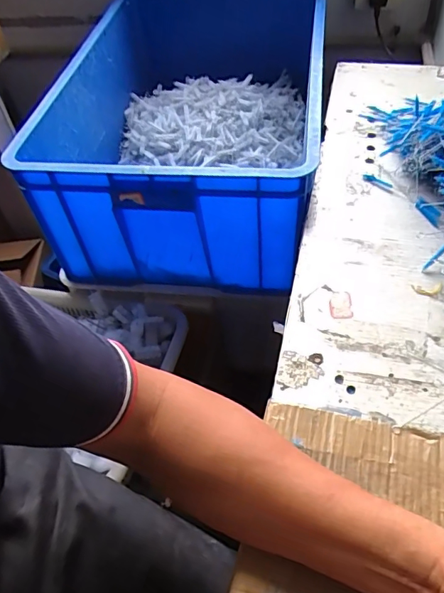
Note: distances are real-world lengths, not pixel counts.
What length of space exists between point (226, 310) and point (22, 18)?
932 mm

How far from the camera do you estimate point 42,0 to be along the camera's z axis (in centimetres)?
115.5

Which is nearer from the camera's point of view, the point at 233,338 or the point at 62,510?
the point at 62,510

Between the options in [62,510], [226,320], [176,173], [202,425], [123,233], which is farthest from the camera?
[226,320]

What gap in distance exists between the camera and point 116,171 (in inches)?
24.45

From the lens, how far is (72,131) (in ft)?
2.671

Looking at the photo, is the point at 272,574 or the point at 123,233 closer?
the point at 272,574

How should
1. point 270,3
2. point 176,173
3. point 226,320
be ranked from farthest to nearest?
point 270,3
point 226,320
point 176,173

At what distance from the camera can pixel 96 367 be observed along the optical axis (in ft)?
1.113

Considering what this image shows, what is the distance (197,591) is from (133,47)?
1.083 meters

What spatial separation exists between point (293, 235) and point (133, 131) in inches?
20.23

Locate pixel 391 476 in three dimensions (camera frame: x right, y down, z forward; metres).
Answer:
(0.140, 0.148, 0.403)

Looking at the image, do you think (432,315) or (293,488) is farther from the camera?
(432,315)

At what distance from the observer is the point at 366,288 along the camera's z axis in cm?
53.0

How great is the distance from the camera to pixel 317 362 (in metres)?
0.479

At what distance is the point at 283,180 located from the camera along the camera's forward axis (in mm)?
594

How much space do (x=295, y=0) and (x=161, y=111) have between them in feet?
1.129

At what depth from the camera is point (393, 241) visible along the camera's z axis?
57.0 cm

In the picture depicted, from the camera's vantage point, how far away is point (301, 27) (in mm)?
981

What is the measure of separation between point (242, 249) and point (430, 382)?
0.343m

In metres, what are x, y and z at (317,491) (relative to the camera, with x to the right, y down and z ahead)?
(0.067, 0.138, 0.346)

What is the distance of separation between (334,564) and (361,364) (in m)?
0.192

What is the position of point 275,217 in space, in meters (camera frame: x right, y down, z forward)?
(0.072, -0.105, 0.648)
